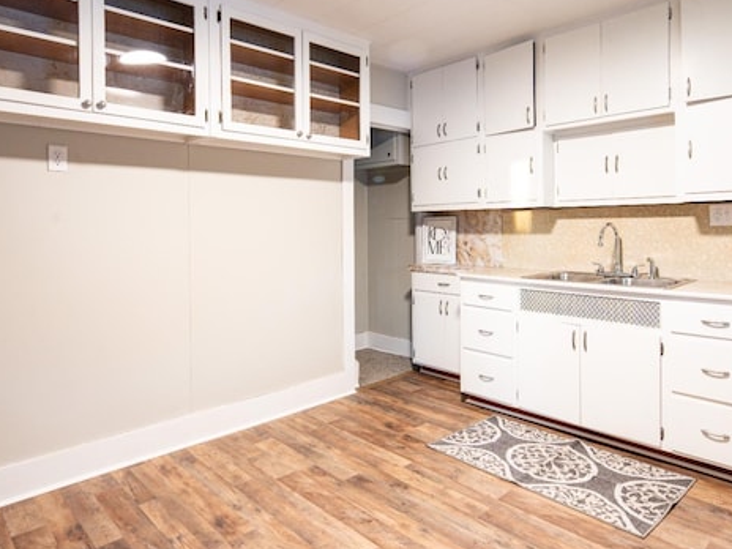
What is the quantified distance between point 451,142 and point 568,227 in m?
1.12

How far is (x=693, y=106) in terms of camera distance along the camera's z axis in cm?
286

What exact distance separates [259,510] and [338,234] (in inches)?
81.6

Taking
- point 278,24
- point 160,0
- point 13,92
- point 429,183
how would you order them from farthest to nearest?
1. point 429,183
2. point 278,24
3. point 160,0
4. point 13,92

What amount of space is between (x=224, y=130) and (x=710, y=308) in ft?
8.89

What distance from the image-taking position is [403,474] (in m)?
2.67

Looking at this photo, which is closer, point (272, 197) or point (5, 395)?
point (5, 395)

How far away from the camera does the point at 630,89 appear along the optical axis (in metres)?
3.09

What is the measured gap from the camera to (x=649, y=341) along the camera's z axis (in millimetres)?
2773

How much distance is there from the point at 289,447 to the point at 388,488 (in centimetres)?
73

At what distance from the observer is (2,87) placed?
7.14 ft

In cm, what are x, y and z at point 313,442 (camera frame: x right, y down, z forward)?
(-32, 100, 306)

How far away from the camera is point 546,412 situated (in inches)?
127

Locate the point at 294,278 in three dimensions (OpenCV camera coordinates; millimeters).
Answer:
(-506, 26, 3591)

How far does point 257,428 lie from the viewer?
329cm

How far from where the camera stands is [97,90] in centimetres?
239

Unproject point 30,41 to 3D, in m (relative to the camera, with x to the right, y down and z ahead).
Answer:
(-1.53, -1.06, 2.28)

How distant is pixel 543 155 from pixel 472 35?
991 mm

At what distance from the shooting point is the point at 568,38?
335cm

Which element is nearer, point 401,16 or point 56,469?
point 56,469

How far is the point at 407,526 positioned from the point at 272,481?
2.48 feet

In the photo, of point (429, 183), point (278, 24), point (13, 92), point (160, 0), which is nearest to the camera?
point (13, 92)

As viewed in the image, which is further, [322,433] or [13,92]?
[322,433]
